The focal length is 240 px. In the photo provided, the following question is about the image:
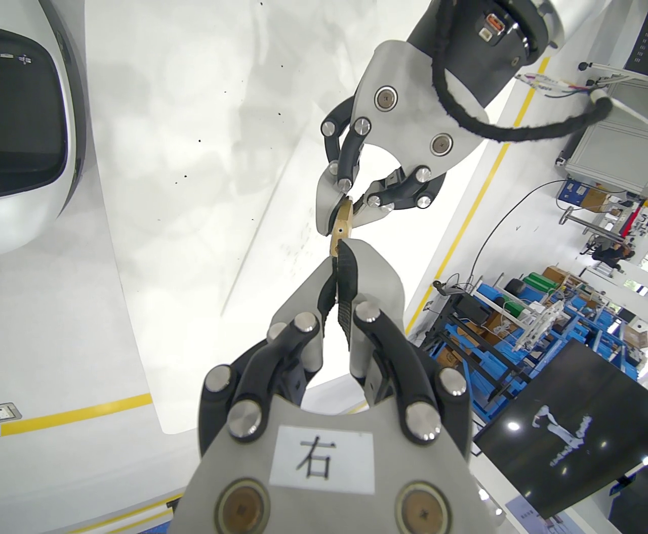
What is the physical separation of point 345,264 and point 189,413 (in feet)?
1.871

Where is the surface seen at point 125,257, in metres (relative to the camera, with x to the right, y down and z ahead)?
(-0.241, 0.001, 0.268)

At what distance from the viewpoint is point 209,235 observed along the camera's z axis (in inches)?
11.97

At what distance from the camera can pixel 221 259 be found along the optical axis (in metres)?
0.328

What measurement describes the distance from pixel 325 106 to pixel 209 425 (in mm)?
320

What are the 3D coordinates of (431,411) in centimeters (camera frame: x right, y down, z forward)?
(2.6, 4.0, 6.1)

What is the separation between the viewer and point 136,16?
0.564 ft

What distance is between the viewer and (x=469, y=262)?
2.572 m

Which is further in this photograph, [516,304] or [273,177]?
[516,304]

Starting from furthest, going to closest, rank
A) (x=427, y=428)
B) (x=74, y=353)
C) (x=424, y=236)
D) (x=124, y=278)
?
(x=74, y=353), (x=424, y=236), (x=124, y=278), (x=427, y=428)

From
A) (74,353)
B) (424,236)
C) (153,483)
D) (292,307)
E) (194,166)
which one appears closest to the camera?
(292,307)

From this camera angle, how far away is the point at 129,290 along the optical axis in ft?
0.954

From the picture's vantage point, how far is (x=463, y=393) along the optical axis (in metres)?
0.067

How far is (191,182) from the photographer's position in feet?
0.860

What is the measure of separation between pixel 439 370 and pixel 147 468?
107.62 inches

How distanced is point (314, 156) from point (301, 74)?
9.0 cm

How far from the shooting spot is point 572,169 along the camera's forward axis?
93.41 inches

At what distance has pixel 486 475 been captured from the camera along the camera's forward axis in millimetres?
2434

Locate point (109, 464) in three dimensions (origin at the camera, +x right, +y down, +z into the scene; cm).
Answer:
(-157.1, 147.3, 148.0)

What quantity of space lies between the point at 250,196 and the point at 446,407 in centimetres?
29.6

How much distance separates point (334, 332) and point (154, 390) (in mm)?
364

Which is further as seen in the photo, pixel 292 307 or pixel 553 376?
pixel 553 376

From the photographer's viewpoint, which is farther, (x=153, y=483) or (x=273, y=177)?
(x=153, y=483)
